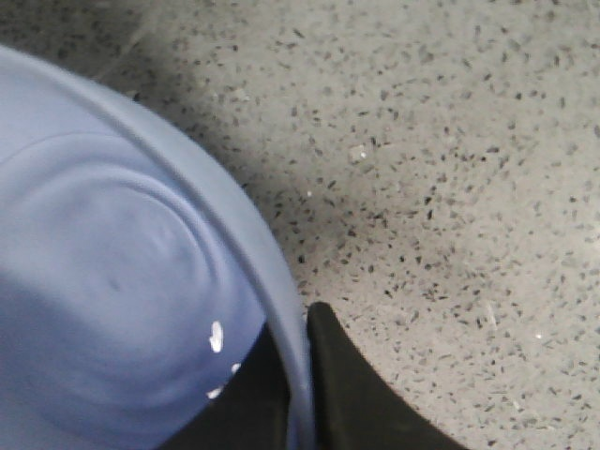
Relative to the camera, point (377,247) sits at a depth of 143 mm.
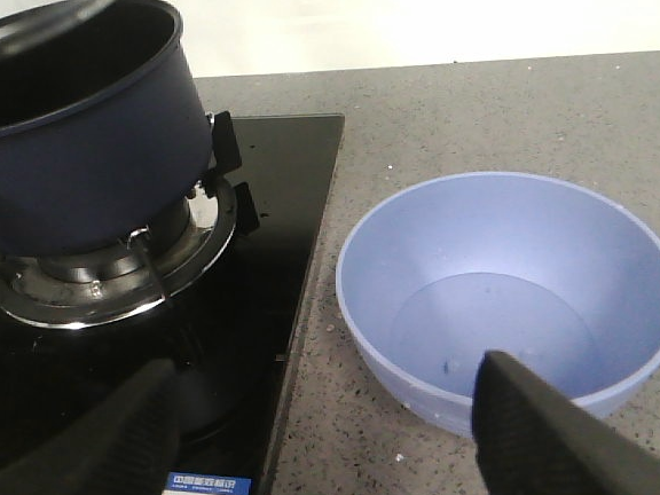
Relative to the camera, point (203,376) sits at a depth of 315 mm.
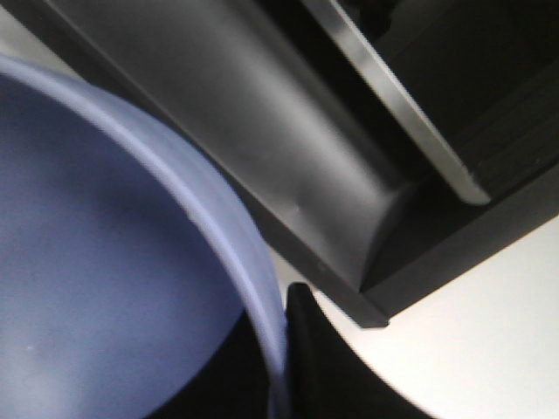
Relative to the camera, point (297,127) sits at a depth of 309 mm.
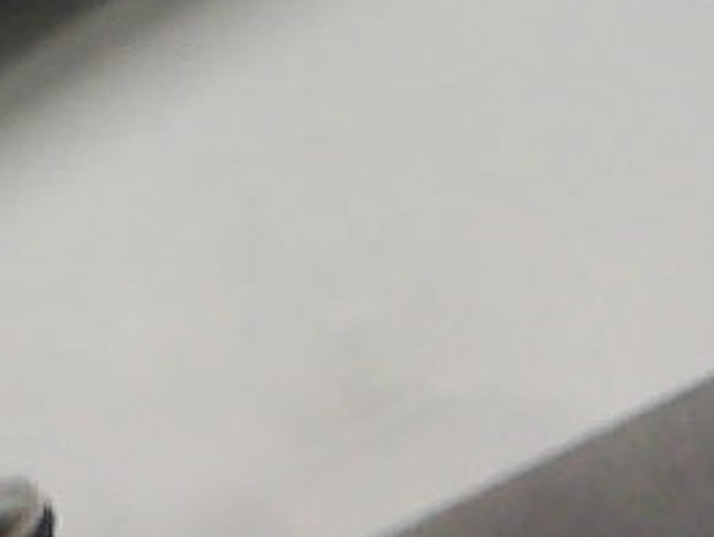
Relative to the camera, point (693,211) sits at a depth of 578 mm.
